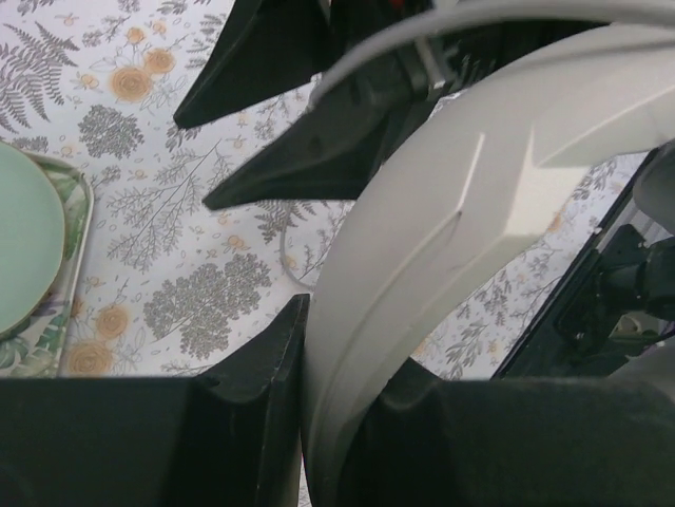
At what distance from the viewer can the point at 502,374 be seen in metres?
0.492

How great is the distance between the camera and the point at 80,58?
0.430 meters

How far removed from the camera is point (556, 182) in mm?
60

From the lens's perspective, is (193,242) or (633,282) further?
(633,282)

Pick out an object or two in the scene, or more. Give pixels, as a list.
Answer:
- pale band [455, 212]

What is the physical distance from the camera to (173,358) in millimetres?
406

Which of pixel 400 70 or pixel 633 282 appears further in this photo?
pixel 633 282

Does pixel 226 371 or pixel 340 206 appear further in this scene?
pixel 340 206

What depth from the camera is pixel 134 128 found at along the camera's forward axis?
1.419 ft

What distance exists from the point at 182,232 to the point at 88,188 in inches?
3.82

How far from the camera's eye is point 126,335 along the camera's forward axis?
399 mm

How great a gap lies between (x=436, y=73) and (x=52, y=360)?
0.410 meters

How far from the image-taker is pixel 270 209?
455 mm

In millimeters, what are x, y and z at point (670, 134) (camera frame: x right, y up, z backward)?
(50, 18, -60)

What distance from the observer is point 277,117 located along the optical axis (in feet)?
1.556

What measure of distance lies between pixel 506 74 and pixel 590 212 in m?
0.592

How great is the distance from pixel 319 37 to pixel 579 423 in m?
0.192

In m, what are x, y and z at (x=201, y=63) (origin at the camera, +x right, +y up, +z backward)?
(-0.143, 0.217, -0.462)
